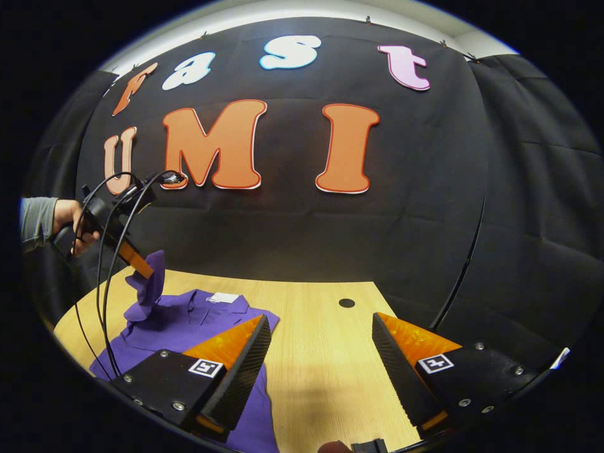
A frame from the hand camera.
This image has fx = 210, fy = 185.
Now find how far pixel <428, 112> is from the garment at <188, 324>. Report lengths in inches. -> 40 inches
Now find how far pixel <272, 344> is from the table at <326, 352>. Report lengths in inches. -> 5 inches
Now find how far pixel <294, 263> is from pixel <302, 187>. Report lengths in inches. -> 12 inches
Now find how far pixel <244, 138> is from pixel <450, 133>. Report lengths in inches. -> 27 inches
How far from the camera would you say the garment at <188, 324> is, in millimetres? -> 401 millimetres
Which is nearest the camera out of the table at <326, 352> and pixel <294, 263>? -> the table at <326, 352>
